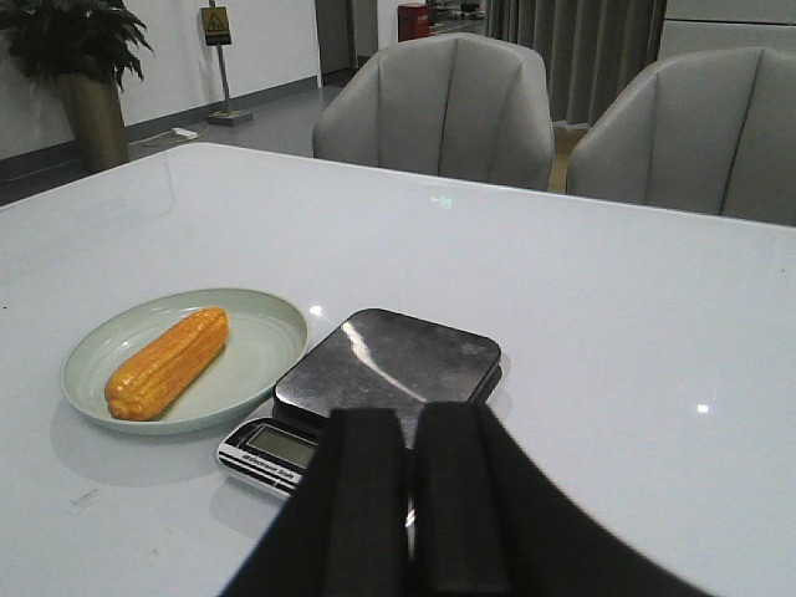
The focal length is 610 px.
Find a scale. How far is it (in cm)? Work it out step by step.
Location: (386, 360)
Opposite edges: (234, 477), (461, 330)
Span in pixels = sqrt((461 - 234)^2 + (477 - 330)^2) = 270 px
Actual span: about 20.8 cm
Depth = focal length * actual span / span in pixels = 610 * 20.8 / 270 = 47.0 cm
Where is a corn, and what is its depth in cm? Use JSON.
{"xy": [151, 379], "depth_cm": 45.5}
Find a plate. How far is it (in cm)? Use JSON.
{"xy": [266, 342], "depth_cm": 55.2}
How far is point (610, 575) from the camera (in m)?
0.062
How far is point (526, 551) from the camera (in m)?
0.066
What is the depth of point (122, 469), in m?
0.432
